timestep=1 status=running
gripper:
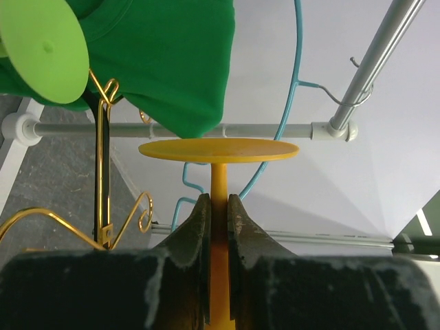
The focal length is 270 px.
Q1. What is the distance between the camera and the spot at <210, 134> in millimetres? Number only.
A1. 408

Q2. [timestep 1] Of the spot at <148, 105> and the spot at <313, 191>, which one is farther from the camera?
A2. spot at <313, 191>

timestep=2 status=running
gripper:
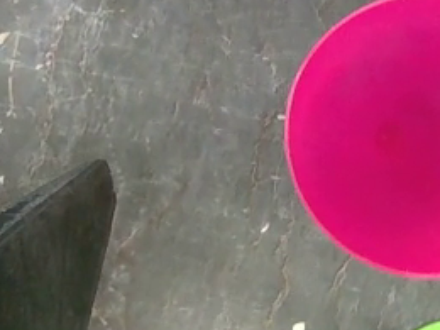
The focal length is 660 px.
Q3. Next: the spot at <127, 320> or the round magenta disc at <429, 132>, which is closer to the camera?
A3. round magenta disc at <429, 132>

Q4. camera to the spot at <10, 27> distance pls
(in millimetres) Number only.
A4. 374

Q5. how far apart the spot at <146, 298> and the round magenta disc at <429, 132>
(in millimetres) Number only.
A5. 221

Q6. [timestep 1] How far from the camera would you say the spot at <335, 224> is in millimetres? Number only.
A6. 976

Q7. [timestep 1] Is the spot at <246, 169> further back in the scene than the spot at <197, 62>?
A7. yes

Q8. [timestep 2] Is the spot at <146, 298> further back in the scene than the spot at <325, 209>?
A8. yes

